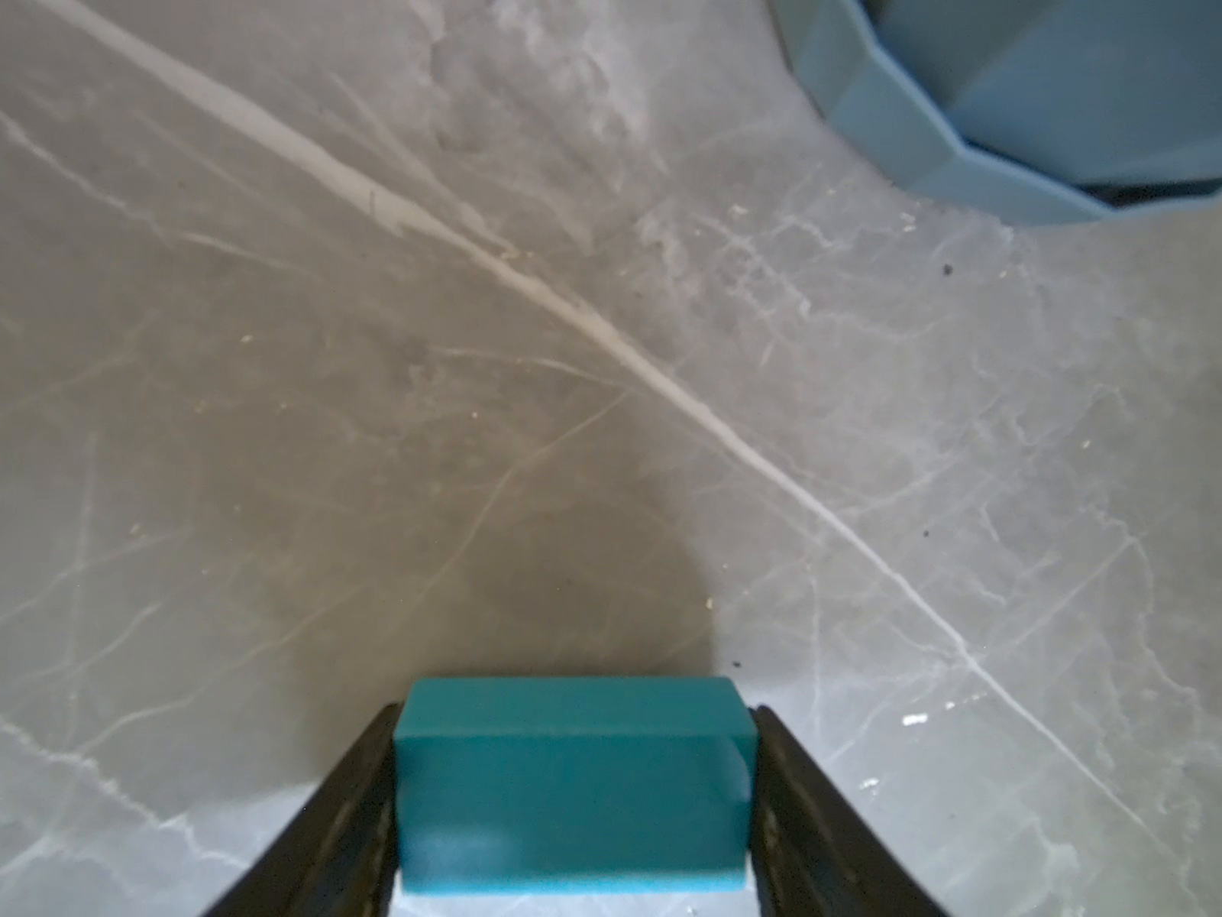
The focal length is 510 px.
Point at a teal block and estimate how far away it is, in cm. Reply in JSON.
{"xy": [570, 785], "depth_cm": 8.2}
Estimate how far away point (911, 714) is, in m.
0.12
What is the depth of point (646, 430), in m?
0.10
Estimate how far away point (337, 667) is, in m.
0.10
